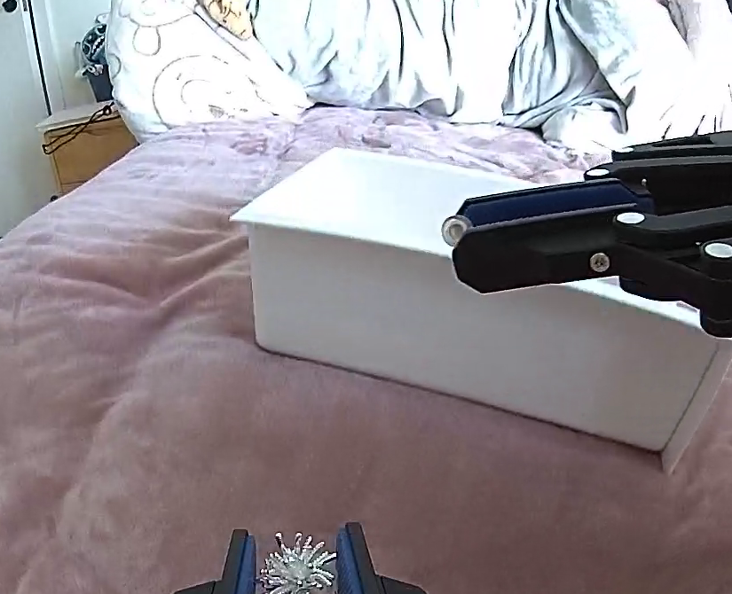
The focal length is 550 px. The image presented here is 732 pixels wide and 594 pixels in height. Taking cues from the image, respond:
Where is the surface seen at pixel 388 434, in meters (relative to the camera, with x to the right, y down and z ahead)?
(0.013, 0.075, 0.293)

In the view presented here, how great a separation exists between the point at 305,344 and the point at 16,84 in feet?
6.122

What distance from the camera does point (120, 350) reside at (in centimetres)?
33.0

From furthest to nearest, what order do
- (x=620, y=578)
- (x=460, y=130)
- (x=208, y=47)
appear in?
1. (x=460, y=130)
2. (x=208, y=47)
3. (x=620, y=578)

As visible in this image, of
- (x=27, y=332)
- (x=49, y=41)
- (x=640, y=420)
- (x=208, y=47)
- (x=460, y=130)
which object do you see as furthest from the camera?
(x=49, y=41)

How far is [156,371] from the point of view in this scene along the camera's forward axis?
0.320 m

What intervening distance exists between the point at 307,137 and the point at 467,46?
364mm

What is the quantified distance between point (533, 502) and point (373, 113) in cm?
88.7

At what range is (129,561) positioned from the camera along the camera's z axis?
0.687 ft

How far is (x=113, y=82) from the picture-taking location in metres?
0.864

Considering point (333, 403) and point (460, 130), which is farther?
point (460, 130)

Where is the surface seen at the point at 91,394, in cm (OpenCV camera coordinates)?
(-16.4, 5.5, 29.3)

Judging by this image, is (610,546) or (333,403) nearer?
(610,546)

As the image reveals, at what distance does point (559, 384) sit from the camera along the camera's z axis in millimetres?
302

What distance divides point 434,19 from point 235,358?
0.813m

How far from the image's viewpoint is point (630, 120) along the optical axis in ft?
2.718

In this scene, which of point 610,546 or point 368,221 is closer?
point 610,546

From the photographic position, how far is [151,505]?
23.6 cm

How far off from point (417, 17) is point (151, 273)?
0.740 metres

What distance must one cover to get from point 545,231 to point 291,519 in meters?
0.179

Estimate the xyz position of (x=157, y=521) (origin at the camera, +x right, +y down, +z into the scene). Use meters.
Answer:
(-0.099, 0.105, 0.229)

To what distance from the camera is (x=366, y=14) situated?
2.869ft

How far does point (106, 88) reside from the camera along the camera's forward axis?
1451 mm
